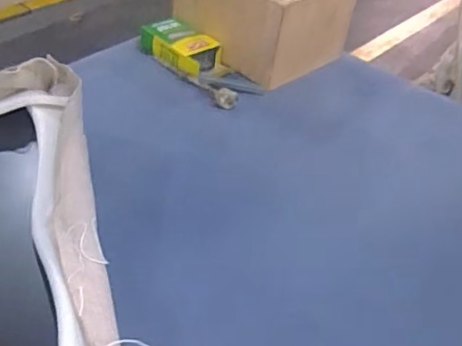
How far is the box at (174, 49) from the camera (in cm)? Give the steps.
Endpoints: (141, 29), (216, 67)
Real span ≈ 13.1 cm
Apparent span = √((216 - 141)² + (67 - 29)²) = 84 px
Focal length ≈ 560 px
Distance from the camera = focal length × real span / apparent span = 560 × 13.1 / 84 = 87.3 cm
